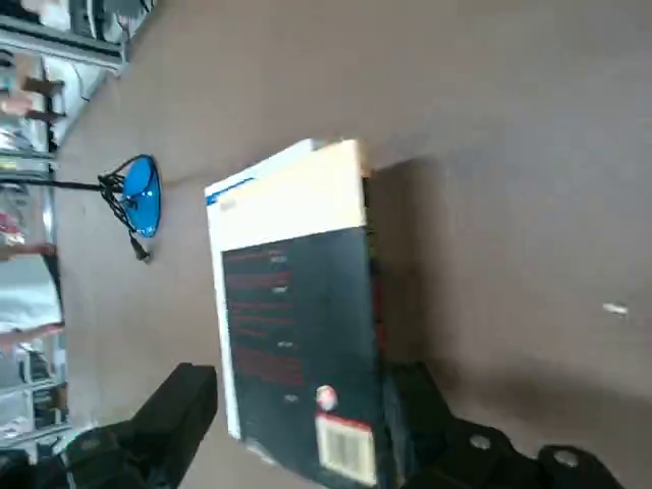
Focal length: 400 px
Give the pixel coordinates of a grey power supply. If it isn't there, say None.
None
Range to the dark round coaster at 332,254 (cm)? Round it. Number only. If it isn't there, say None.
None
Calculate the distance from the book at 295,335 to point 166,16. Answer in cm. Round it. Number only. If it isn't there, say None.
55
